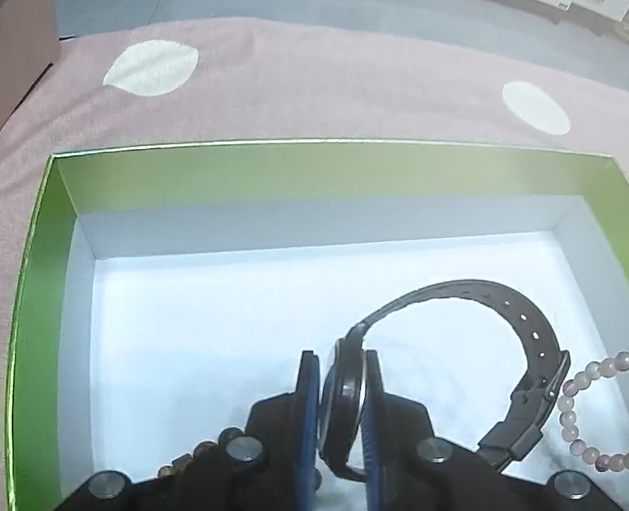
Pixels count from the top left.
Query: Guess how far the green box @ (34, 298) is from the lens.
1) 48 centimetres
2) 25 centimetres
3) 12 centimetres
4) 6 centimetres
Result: 3
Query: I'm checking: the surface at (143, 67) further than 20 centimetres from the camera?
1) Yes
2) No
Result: 1
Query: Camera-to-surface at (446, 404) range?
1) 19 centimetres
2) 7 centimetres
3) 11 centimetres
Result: 1
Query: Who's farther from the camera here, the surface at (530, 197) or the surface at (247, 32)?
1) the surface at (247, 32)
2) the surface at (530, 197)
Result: 1
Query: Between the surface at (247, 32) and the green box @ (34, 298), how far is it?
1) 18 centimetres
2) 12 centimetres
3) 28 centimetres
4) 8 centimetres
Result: 3
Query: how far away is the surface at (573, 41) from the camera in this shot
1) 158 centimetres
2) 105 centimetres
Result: 1
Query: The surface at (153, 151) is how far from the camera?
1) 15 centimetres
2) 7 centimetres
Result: 1
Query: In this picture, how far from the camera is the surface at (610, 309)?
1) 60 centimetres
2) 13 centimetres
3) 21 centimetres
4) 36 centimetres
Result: 3
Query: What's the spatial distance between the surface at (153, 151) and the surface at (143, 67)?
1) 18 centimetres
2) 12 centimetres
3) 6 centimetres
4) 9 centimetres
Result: 1
